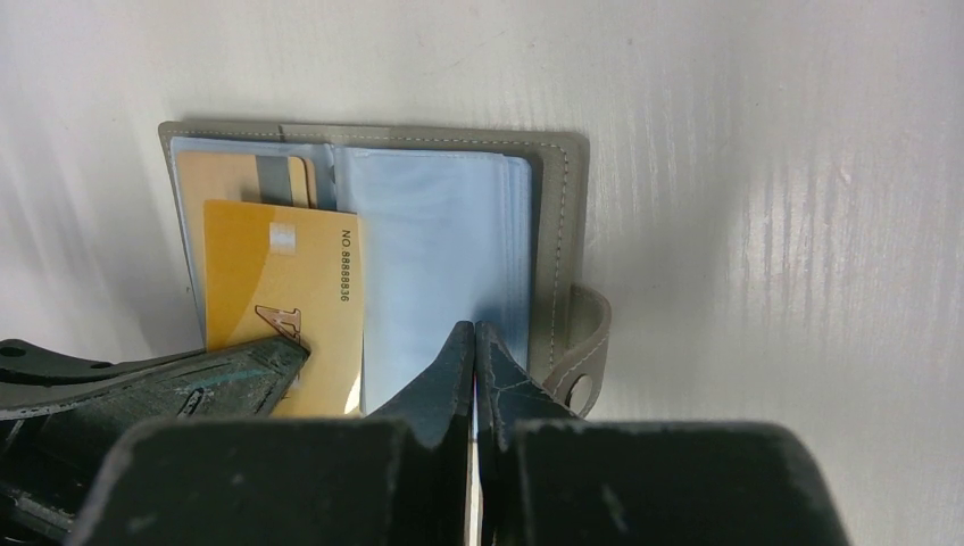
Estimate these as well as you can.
> Check whether the grey wallet near (571, 317) sits less than 60 millimetres away from the jaw tips. Return a boolean.
True
> Do we move right or left to line up with the tan credit card near (282, 253)?
left
> In the approach direction, what's the distance between the fingertips and the tan credit card near (282, 253) in mm? Digits only.
24
